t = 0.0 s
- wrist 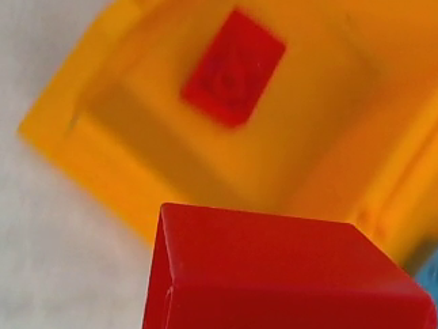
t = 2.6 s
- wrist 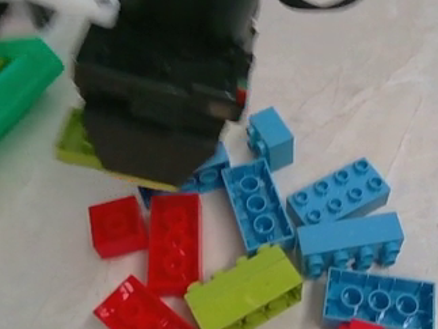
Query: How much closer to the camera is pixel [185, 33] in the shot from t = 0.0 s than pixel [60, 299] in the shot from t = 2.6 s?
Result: 8.1 cm
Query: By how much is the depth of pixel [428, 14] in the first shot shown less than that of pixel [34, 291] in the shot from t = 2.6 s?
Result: 10.3 cm
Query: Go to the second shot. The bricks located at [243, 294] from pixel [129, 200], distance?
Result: 10.5 cm
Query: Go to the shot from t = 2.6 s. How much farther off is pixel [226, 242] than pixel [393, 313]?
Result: 5.8 cm
